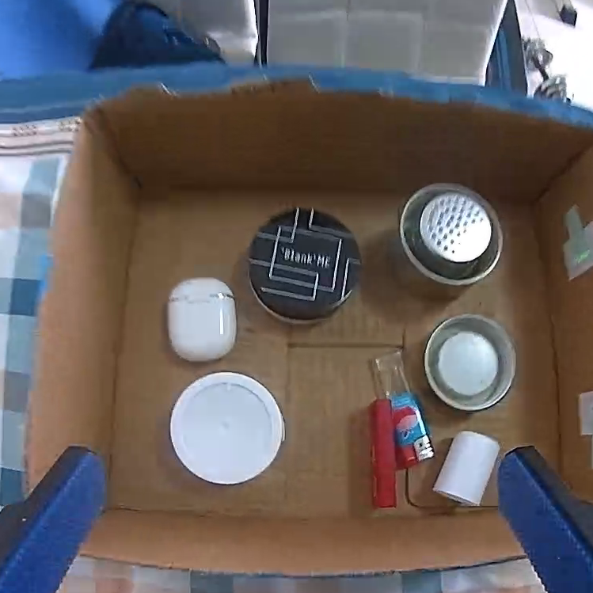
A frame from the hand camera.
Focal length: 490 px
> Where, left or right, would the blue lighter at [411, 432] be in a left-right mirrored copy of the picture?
left
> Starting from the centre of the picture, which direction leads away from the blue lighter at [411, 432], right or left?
left
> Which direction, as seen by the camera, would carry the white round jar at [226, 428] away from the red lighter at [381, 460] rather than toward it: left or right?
left
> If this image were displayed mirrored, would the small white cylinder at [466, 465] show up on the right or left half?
left
